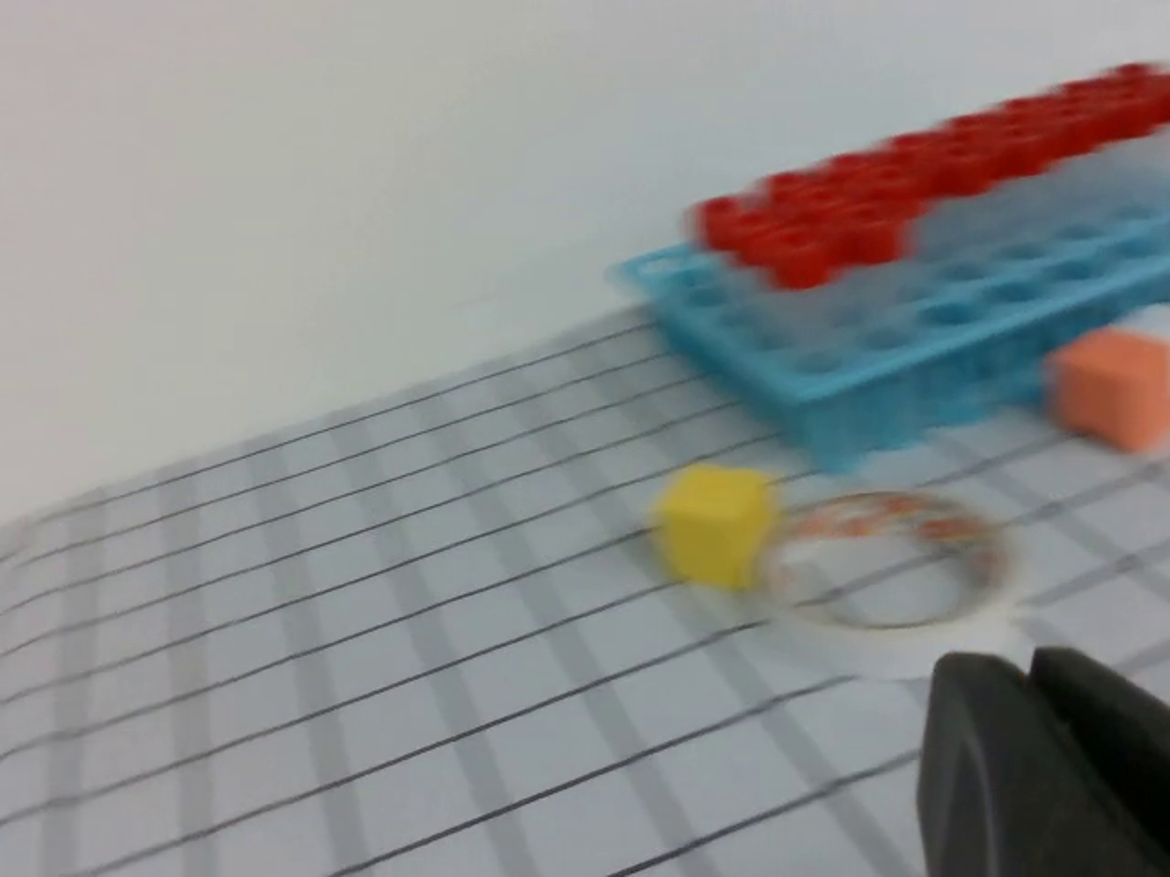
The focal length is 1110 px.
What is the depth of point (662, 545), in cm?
44.0
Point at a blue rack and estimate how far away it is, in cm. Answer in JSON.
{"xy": [989, 315], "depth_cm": 48.0}
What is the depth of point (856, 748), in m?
0.35
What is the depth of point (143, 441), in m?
0.63
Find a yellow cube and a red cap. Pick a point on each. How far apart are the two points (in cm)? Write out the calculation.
Yellow cube: pixel (717, 512), depth ≈ 41.8 cm
Red cap: pixel (801, 260), depth ≈ 43.5 cm
Gap across the image ≈ 10.4 cm
Depth gap = 43.5 - 41.8 = 1.7 cm
Distance = sqrt(gap across the image^2 + depth gap^2) = sqrt(10.4^2 + 1.7^2) = 10.5 cm
